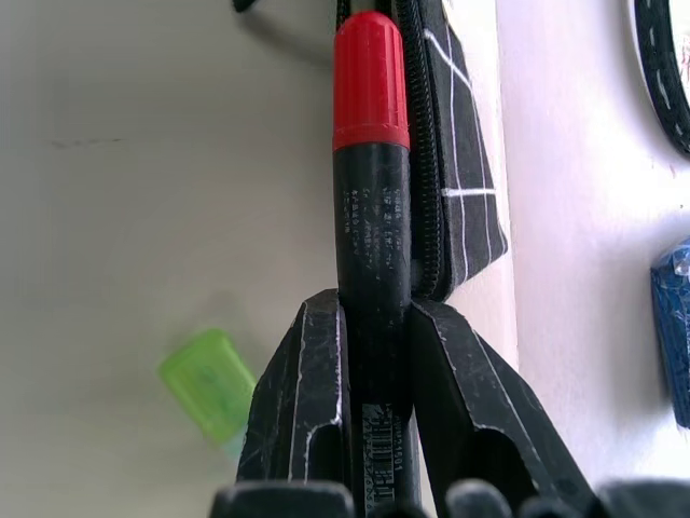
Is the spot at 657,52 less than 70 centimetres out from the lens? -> yes
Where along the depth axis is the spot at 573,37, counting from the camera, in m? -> About 0.28 metres from the camera.
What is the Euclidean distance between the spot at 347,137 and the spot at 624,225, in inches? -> Roughly 12 inches.
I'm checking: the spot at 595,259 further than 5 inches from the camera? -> yes
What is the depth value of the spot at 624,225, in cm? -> That's 31 centimetres.
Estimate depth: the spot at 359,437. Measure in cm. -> 8 centimetres, roughly.
